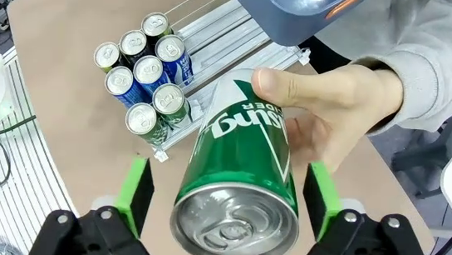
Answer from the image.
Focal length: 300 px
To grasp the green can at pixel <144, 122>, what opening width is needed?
roughly 4.6 cm
